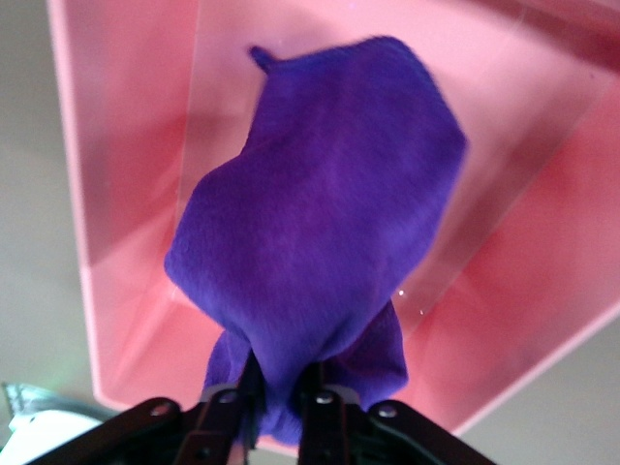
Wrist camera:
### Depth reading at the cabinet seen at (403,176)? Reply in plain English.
No cabinet in view, so I can't say.

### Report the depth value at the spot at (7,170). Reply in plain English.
Its depth is about 279 millimetres.

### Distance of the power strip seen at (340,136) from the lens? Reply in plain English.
I can't find the power strip in this picture.

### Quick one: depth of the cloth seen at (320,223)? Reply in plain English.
Roughly 152 millimetres.

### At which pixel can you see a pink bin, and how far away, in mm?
(127,243), 223 millimetres

